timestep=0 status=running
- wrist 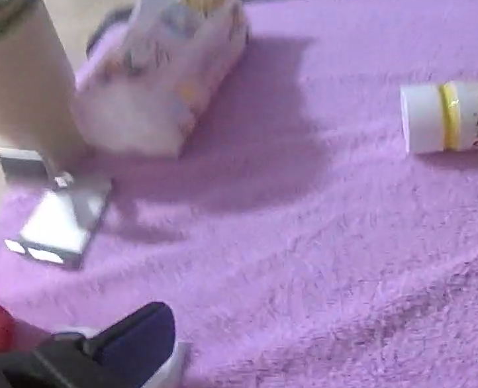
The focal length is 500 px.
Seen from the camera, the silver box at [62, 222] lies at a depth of 35 cm.
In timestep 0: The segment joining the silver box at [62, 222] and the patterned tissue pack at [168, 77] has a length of 13 cm.
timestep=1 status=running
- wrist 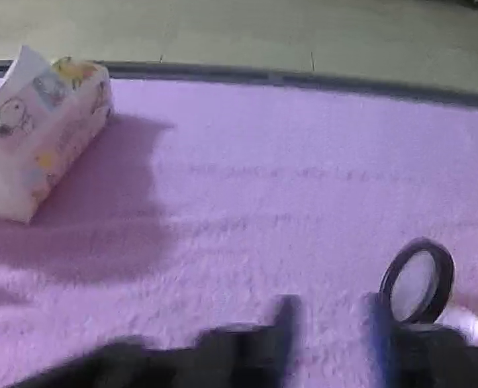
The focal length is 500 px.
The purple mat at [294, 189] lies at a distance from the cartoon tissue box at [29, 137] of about 21 cm.
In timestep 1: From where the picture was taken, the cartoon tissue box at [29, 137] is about 34 cm away.
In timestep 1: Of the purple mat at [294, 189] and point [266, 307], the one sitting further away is the purple mat at [294, 189].
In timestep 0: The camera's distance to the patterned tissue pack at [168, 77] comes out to 34 cm.
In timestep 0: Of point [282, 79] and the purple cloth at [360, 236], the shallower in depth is the purple cloth at [360, 236].
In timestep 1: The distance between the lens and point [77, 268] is 32 cm.
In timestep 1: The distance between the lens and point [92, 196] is 37 cm.
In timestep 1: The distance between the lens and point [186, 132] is 44 cm.
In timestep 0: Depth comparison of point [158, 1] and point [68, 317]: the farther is point [158, 1].
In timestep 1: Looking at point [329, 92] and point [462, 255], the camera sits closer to point [462, 255].
